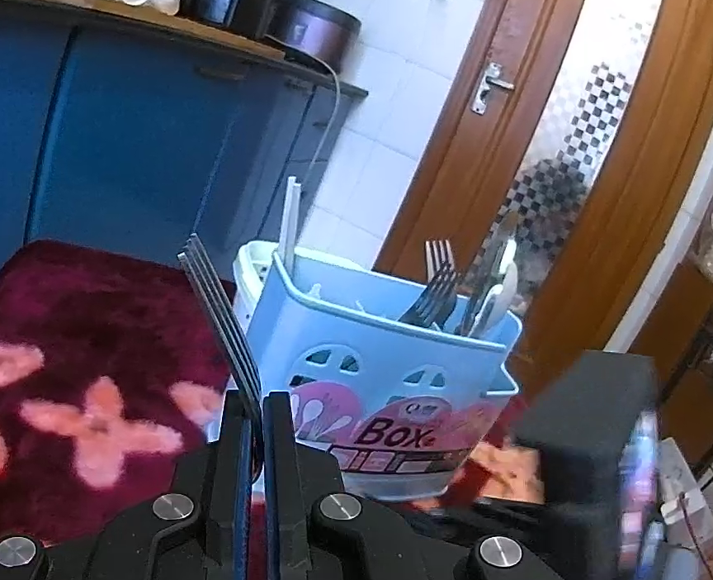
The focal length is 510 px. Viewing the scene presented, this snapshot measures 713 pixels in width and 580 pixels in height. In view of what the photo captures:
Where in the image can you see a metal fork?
(219, 314)

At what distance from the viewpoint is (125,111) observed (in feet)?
2.171

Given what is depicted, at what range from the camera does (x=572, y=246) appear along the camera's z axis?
5.227 ft

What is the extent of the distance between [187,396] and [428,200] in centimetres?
142.4

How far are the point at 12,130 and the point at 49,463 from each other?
44.2 cm

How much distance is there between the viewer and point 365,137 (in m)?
1.679

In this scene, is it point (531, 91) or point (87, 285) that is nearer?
point (87, 285)

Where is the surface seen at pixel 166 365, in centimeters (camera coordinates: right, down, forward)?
(-14.6, 6.0, 37.3)

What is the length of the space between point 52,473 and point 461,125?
1.574m

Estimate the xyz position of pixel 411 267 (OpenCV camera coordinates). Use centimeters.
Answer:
(19.1, -7.7, 176.1)

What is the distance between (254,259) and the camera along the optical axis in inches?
17.00

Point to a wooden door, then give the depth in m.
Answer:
[578,136], 1.497 m

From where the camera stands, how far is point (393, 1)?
152.0 centimetres

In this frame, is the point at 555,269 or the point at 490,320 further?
the point at 555,269

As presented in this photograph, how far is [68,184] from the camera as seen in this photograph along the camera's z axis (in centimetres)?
62.1

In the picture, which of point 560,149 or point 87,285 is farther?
point 560,149

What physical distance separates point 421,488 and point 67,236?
0.618 metres

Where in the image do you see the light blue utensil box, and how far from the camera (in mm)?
(379, 360), 279 mm

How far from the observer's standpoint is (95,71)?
560mm

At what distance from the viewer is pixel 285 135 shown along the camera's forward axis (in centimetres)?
126.4
